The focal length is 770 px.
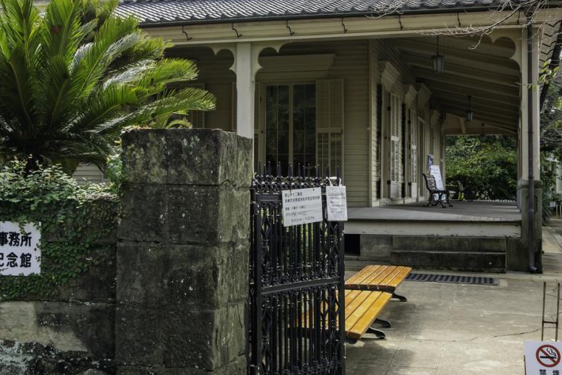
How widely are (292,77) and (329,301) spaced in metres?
10.2

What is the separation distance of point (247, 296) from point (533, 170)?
8.24 meters

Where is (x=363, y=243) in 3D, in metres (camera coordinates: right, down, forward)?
(1.34, 0.89, 12.43)

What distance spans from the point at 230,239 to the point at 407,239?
8.66 metres

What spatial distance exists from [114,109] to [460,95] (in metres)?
15.0

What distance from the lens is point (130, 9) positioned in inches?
561

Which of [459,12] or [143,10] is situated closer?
[459,12]

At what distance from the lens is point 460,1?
11211mm

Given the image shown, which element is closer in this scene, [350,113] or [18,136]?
[18,136]

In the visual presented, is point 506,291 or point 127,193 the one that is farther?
point 506,291

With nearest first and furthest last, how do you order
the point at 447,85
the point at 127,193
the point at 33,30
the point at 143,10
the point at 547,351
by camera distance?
the point at 127,193, the point at 547,351, the point at 33,30, the point at 143,10, the point at 447,85

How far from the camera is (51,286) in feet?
13.9

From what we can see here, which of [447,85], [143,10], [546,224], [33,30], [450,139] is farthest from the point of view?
[450,139]

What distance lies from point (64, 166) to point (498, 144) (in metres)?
31.0

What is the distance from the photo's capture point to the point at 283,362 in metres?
4.90

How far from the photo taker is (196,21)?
1249 cm

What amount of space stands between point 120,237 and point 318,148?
11.0m

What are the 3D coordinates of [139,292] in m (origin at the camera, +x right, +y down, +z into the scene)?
(-0.73, 0.54, 4.04)

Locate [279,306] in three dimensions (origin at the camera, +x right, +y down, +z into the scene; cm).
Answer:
(-1, 74, 482)

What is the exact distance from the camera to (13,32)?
23.7 ft

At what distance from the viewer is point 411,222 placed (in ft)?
41.5

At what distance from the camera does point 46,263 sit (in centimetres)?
426

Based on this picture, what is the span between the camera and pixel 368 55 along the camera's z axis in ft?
47.3
